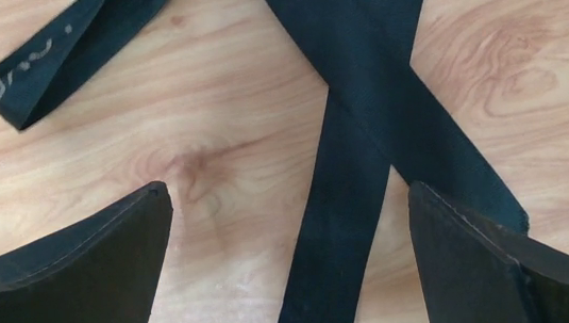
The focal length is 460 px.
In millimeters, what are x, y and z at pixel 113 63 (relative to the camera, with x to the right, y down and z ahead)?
(-62, -35, 163)

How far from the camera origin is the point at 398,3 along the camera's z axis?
0.15m

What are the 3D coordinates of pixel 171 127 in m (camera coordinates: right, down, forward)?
(-0.040, -0.012, 0.162)

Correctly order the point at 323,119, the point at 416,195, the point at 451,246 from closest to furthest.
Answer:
the point at 451,246, the point at 416,195, the point at 323,119

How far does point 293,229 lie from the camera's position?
160mm

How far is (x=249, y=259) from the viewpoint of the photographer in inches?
6.40

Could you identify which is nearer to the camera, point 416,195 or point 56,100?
point 416,195

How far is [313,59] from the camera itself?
0.15 meters

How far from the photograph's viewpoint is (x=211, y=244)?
164 millimetres

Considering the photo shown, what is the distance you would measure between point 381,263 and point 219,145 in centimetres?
6.9

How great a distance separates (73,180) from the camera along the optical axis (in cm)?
16.9

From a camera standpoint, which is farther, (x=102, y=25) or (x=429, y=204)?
(x=102, y=25)

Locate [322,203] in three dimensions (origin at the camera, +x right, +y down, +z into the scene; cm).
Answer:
(1.3, 1.4, 15.8)

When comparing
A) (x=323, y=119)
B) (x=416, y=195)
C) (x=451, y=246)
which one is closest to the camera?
(x=451, y=246)

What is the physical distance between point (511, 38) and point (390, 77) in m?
0.04

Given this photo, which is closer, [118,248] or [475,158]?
[118,248]

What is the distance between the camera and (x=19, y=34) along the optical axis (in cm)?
16.7

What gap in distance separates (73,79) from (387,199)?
0.393 ft

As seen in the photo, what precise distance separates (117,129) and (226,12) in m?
0.06

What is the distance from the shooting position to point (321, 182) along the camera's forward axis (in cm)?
15.7

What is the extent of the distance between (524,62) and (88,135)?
0.15 metres

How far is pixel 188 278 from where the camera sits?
0.17m
